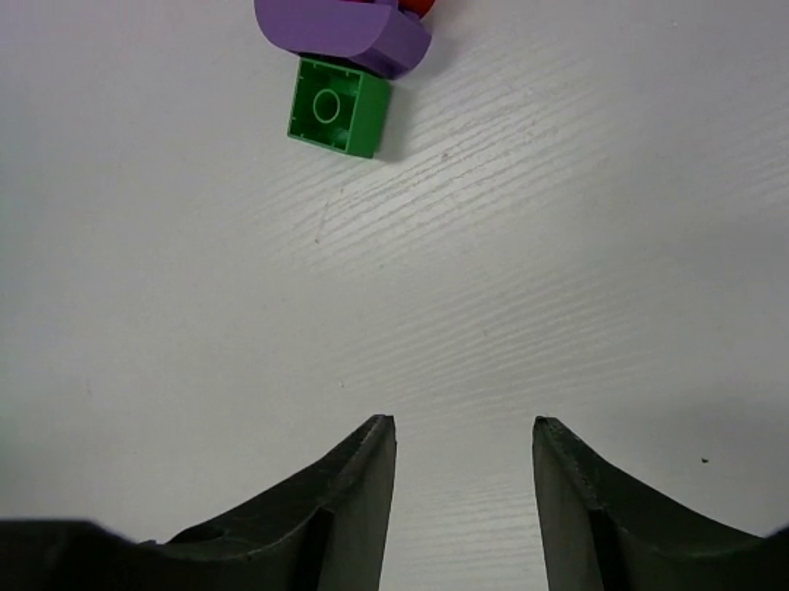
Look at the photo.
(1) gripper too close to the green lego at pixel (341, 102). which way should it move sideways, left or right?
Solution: Right
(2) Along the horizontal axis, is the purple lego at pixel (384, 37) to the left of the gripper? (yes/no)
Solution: Yes
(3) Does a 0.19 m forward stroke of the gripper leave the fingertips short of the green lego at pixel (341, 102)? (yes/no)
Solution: No
